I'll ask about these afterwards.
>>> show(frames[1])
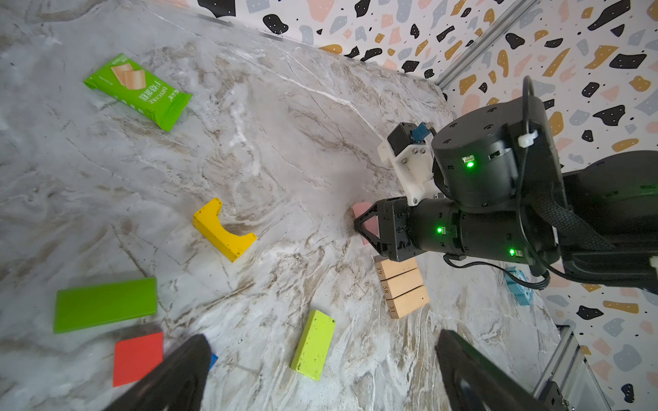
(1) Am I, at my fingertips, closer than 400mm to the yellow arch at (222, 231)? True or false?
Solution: true
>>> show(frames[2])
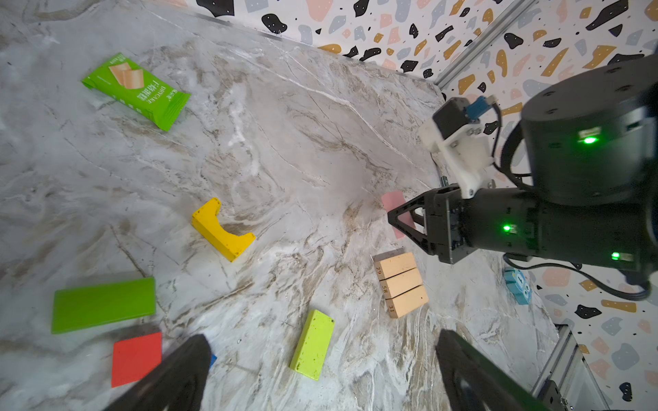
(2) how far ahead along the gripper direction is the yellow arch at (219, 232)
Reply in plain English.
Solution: Estimated 139mm.
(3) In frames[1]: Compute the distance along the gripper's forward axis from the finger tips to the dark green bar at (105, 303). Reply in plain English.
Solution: 75mm forward.
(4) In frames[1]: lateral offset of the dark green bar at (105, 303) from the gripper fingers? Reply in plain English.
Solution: Close to 173mm to the left.
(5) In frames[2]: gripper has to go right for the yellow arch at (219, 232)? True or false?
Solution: false
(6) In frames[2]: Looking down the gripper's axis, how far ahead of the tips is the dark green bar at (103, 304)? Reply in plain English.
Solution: About 75mm, forward only.
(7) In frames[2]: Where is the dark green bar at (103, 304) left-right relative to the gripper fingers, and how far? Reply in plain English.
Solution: 174mm to the left.
